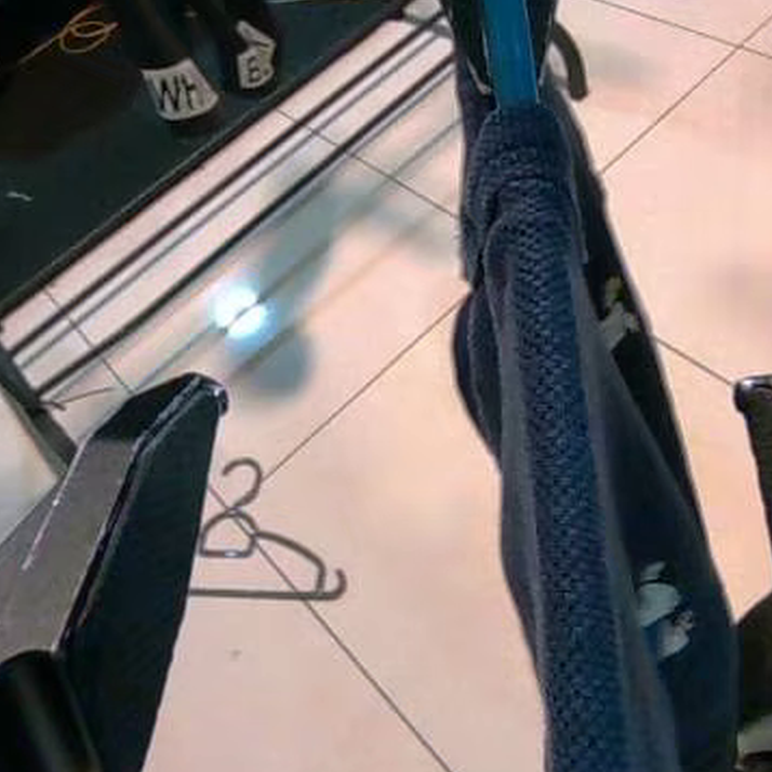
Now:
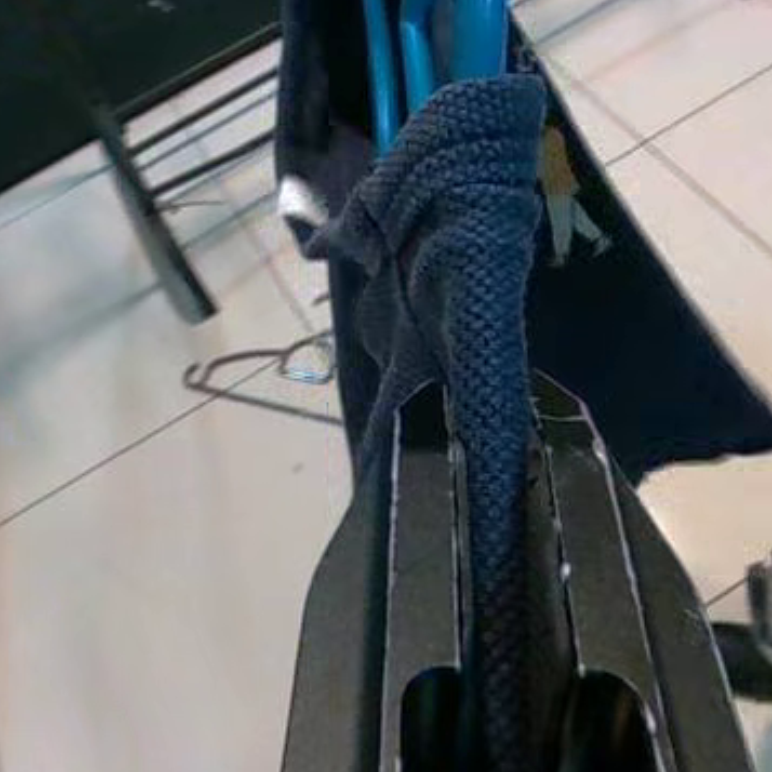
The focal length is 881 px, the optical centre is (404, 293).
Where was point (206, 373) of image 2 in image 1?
hidden
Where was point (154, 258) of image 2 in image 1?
[51, 460]
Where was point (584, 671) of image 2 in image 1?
on the gripper
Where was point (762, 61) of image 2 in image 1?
[605, 158]
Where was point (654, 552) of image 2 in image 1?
on the gripper
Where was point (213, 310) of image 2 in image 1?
hidden
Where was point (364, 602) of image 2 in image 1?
on the gripper
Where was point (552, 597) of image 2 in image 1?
on the gripper
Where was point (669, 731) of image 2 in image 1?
on the gripper
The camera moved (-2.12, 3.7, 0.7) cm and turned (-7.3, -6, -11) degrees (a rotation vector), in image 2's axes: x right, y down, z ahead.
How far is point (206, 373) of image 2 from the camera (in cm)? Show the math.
Match in image 1: hidden, so can't triangulate
Depth: about 112.8 cm
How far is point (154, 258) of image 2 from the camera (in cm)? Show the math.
Match in image 1: (51, 460)
Lens distortion: small
With the camera's turn undone = (51, 460) rotated by (7.3, 6, 11) degrees = (144, 284)
Disparity in y = 284 - 258 = 26 px
Pixels from centre = 284 - 293 = -9 px
Depth = (focal length * move down - pixels from centre * move ahead) / disparity = (881 * 3.7 - (-9) * 0.7) / 26 = (3259.7 - (-6.3)) / 26 = 3266 / 26 = 125.6 cm
